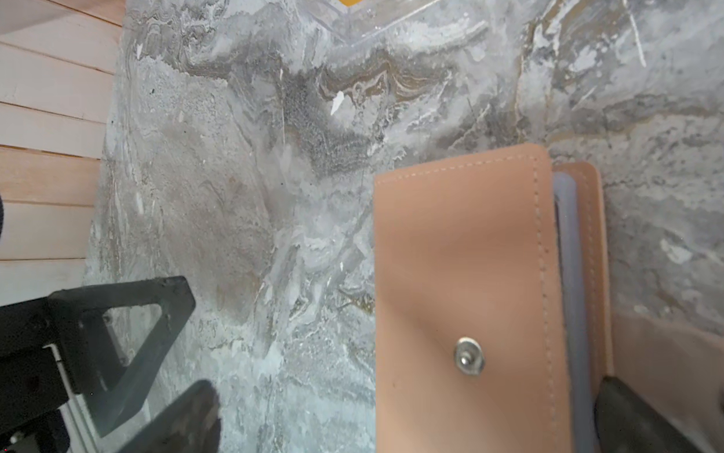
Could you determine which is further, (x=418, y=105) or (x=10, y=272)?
(x=10, y=272)

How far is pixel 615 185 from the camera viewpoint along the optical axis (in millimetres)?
107

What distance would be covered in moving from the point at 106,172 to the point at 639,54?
1.917ft

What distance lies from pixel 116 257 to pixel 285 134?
0.328m

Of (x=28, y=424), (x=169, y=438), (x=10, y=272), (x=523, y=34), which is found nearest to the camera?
(x=169, y=438)

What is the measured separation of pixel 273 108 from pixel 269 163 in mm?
33

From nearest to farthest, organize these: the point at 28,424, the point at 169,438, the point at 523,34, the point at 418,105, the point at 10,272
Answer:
the point at 169,438 → the point at 523,34 → the point at 418,105 → the point at 28,424 → the point at 10,272

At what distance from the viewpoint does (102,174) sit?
54.4 cm

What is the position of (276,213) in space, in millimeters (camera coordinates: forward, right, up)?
(239, -49, 9)

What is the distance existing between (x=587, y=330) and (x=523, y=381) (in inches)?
0.83

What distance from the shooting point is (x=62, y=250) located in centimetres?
61.4

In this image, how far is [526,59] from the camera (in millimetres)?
127

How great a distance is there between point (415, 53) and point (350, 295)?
0.355 ft

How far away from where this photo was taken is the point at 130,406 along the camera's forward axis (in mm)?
203

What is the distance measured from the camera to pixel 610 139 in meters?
0.108

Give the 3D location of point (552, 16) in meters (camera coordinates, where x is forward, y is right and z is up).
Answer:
(0.120, 0.065, 0.067)

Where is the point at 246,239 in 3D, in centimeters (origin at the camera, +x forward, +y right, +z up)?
(26.3, -7.2, -0.6)

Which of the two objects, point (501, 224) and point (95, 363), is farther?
point (95, 363)

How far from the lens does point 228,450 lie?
0.264m

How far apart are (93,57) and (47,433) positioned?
54.8 cm

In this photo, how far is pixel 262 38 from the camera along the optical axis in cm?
26.2

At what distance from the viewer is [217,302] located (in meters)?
0.286
